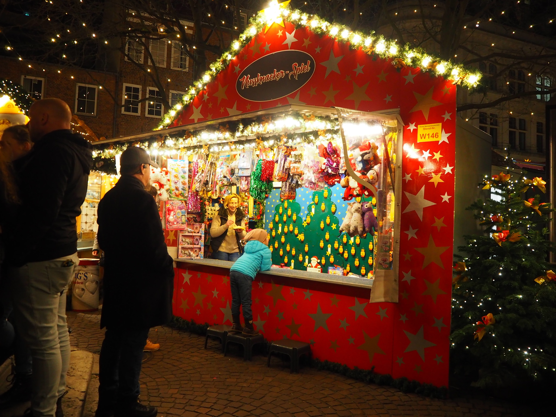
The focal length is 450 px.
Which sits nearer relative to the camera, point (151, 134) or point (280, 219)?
point (151, 134)

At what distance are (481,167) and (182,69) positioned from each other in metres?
21.4

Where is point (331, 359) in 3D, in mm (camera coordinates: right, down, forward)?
(687, 1950, 5770)

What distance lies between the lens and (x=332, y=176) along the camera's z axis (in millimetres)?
6969

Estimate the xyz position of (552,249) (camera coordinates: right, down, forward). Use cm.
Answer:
(338, 50, 552)

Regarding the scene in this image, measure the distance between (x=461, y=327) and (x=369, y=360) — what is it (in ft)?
3.93

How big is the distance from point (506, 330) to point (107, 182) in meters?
10.5

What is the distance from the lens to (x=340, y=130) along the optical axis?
16.3 ft

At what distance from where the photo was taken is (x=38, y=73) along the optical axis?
75.9ft

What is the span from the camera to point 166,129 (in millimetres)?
7129

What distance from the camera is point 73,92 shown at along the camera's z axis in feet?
77.8

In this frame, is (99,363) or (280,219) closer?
(99,363)

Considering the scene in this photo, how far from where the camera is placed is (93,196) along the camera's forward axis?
486 inches

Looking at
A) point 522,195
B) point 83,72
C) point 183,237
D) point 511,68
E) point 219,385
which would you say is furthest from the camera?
point 83,72

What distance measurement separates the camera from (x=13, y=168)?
2.88 m

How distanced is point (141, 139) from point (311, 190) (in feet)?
10.3

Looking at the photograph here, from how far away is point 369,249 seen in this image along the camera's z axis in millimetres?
7551

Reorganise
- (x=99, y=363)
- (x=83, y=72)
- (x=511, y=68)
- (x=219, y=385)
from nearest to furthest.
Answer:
(x=99, y=363) < (x=219, y=385) < (x=511, y=68) < (x=83, y=72)

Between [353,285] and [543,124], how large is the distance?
90.1 feet

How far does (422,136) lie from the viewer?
5.23m

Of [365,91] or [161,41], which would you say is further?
[161,41]

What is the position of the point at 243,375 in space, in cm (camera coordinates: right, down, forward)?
(-41, 201, 537)

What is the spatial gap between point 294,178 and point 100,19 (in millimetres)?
14638
